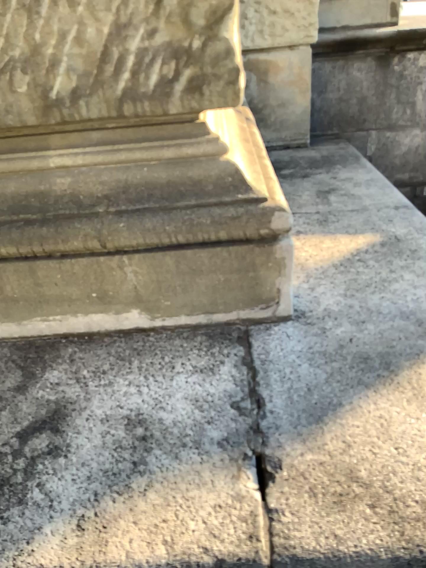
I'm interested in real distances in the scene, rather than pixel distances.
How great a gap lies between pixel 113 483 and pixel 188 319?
500 millimetres

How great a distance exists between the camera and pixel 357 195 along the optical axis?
2098 mm

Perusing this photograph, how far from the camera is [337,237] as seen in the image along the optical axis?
1.75 metres

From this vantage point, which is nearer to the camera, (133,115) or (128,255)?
(133,115)

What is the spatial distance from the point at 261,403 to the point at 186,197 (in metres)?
0.54

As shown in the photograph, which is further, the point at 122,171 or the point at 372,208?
the point at 372,208

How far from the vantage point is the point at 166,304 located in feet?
4.18

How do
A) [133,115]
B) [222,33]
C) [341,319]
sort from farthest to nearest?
[341,319], [133,115], [222,33]

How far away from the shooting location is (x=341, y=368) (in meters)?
1.12

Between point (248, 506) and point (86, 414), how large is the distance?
0.43 metres

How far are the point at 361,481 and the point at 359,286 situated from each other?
2.28 ft

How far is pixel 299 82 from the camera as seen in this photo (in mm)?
2738

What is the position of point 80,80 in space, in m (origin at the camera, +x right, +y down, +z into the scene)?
(-0.31, -0.46, 1.09)

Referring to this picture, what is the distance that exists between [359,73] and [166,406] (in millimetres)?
2675

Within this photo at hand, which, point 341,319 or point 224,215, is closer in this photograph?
point 224,215

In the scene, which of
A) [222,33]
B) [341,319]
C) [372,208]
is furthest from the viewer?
[372,208]

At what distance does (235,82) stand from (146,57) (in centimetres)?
21

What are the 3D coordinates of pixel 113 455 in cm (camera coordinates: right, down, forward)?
(-20, 37, 97)

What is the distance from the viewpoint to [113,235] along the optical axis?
1.18 m

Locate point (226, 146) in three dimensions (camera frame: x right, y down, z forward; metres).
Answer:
(0.04, -0.34, 1.21)

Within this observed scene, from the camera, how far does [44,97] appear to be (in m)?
1.11

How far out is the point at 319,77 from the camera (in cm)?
297

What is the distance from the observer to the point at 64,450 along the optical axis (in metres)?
0.99
